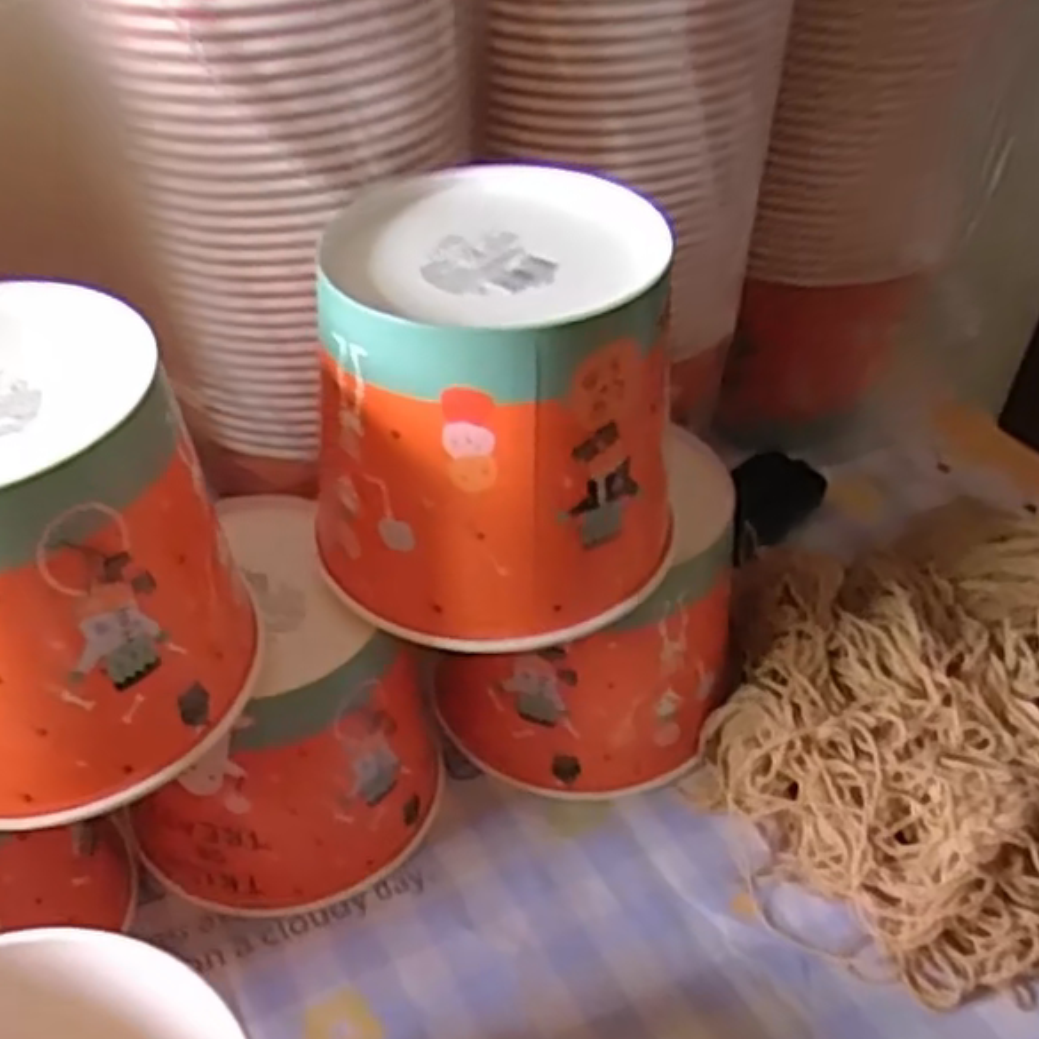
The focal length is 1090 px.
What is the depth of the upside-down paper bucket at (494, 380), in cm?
44.1
